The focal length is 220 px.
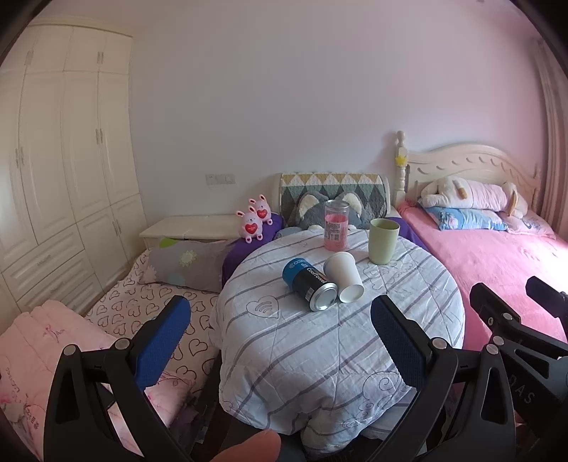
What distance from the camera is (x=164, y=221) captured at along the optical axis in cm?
177.8

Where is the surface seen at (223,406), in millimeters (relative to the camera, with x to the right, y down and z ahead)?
(-116, 356, 339)

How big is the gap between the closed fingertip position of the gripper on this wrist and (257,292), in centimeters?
35.3

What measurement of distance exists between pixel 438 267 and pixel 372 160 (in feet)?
3.564

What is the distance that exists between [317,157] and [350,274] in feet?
3.904

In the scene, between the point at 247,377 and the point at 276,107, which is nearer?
the point at 247,377

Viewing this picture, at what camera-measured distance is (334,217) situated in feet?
1.906

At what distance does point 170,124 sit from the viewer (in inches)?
60.48

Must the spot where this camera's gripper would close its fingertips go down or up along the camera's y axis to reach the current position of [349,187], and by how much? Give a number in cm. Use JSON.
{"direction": "up", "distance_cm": 32.4}

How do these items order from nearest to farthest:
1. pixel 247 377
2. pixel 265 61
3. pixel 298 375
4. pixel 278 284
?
pixel 298 375
pixel 247 377
pixel 278 284
pixel 265 61

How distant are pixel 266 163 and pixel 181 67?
3.829ft

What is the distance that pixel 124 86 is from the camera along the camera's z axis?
1358 millimetres

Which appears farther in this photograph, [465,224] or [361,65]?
[361,65]

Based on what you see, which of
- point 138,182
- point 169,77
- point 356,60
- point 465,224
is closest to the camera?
point 465,224

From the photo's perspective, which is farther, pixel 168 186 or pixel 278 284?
pixel 168 186

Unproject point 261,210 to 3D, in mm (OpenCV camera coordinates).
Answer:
(-101, -131, 1215)

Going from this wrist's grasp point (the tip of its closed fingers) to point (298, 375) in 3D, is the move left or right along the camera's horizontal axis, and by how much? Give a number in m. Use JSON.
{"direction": "right", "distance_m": 0.029}

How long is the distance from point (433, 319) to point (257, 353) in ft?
1.112

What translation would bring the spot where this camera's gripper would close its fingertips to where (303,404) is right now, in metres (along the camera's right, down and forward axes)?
(0.040, 0.251, 0.152)

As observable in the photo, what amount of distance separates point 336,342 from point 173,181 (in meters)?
1.872

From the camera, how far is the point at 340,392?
0.832ft

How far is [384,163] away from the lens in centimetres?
134.5

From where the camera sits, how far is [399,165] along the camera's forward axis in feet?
4.154

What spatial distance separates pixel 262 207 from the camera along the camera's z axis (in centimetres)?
121.8

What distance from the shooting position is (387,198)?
1255 mm

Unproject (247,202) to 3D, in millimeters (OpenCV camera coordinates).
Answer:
(-249, -241, 1680)

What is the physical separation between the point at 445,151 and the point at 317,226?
1120mm
